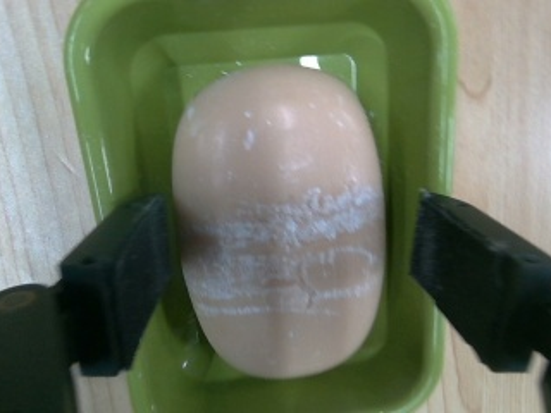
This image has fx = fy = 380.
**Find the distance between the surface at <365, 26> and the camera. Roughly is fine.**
0.10 meters.

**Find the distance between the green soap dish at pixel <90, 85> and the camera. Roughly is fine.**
0.09 meters.

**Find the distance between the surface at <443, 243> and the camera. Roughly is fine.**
0.08 meters.

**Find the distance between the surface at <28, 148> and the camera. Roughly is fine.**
0.12 meters.

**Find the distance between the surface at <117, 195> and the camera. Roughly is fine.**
0.09 meters.

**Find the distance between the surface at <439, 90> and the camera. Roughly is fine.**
0.09 meters.

